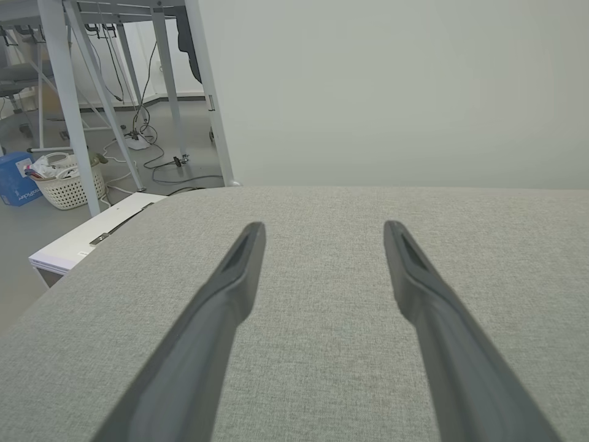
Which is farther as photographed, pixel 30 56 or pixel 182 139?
pixel 30 56

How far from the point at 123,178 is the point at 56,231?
379 mm

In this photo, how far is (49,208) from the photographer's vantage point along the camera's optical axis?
144.5cm

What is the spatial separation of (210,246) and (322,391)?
0.206 meters

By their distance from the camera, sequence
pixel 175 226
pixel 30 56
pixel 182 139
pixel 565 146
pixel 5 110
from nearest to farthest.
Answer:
pixel 175 226, pixel 565 146, pixel 182 139, pixel 30 56, pixel 5 110

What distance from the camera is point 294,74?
59.6 cm

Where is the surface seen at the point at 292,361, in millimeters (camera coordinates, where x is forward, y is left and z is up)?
(223, 1, -103)

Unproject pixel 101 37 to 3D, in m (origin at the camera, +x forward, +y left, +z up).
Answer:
(2.103, 1.374, 1.310)

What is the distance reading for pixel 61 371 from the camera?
240mm

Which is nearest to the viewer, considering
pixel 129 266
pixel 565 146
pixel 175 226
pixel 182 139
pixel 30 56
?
pixel 129 266

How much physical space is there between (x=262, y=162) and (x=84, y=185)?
0.732m

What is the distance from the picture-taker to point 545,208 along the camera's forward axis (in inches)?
13.81

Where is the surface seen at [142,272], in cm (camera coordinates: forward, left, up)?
(33.1, 16.3, -5.5)

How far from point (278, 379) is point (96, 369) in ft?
0.471

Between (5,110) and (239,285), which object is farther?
(5,110)

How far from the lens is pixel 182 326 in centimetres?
6.8

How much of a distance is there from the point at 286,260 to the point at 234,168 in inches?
20.00

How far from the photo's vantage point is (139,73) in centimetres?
248.8

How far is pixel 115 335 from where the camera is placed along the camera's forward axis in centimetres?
26.4

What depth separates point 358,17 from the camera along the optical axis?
0.513m

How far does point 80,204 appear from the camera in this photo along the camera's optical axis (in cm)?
134.3

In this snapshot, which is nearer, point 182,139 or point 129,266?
point 129,266

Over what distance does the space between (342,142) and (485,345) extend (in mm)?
627
